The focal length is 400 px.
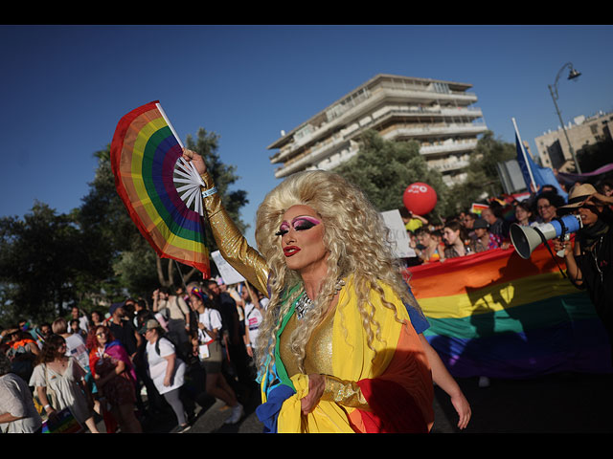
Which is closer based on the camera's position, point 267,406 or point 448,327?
point 267,406

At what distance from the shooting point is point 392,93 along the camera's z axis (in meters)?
49.1

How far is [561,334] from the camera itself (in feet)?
14.1

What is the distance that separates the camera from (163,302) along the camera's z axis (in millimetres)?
9812

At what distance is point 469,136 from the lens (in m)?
58.4

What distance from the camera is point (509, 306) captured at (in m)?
4.64

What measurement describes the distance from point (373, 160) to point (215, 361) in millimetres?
22753

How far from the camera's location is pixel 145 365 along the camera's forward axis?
6.95 m

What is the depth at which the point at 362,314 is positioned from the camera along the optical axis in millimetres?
1555

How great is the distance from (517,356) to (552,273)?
100 cm

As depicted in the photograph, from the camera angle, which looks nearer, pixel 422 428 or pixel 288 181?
pixel 422 428

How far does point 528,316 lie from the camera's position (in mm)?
4492

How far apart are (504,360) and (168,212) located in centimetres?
420

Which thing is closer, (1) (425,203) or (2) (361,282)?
(2) (361,282)

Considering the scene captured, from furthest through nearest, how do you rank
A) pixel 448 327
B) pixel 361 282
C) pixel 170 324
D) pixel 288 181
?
1. pixel 170 324
2. pixel 448 327
3. pixel 288 181
4. pixel 361 282

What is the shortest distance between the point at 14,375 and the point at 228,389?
8.84 ft

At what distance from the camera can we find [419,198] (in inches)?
395

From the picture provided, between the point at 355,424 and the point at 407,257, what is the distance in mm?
5753

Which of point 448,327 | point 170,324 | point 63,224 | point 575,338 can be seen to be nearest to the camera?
point 575,338

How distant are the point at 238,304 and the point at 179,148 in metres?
6.14

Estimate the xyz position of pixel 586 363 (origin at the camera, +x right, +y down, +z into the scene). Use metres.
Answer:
(2.91, 1.40, 4.17)

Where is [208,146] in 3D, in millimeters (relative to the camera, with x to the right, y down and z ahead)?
(-5776, -4874, 23609)

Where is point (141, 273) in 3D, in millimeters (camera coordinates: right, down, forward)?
(-9026, 2381, 21922)
